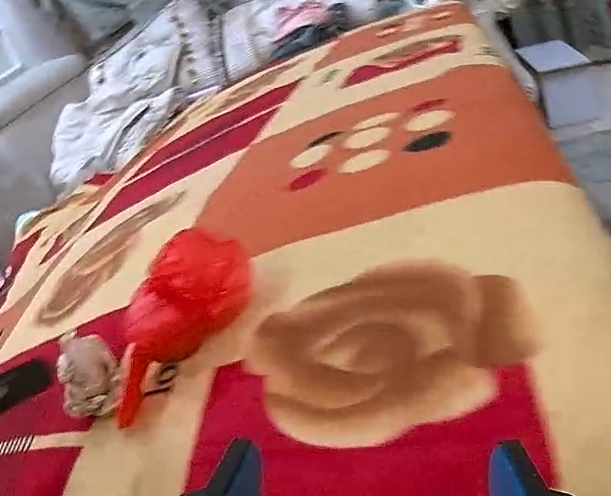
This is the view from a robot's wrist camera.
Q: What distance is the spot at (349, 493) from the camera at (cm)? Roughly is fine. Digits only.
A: 16
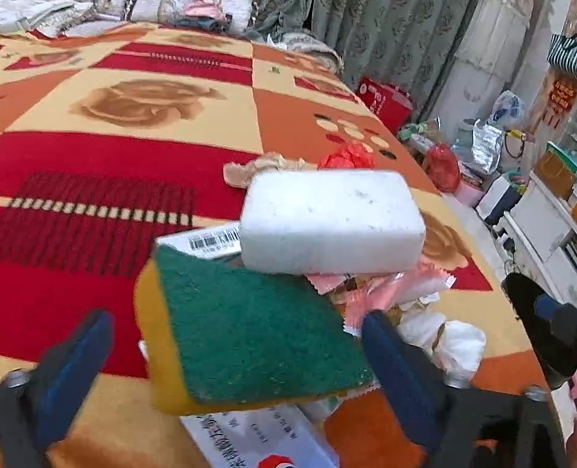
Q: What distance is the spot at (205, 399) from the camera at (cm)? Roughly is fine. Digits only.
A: 8
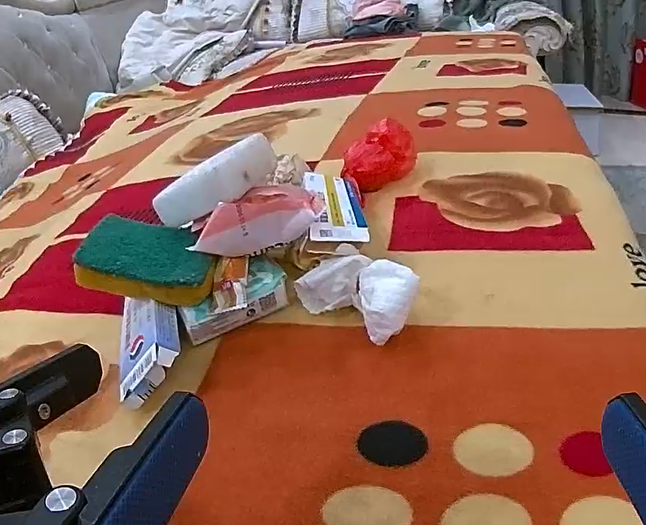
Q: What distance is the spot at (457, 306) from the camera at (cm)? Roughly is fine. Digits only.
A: 30
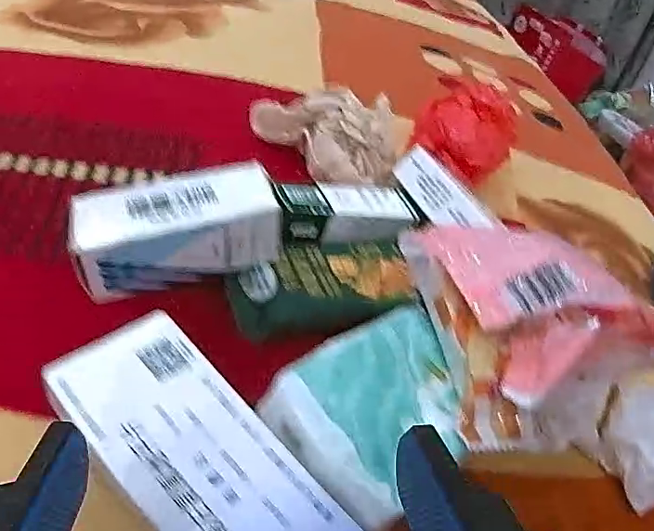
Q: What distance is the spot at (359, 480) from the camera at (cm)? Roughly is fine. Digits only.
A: 15
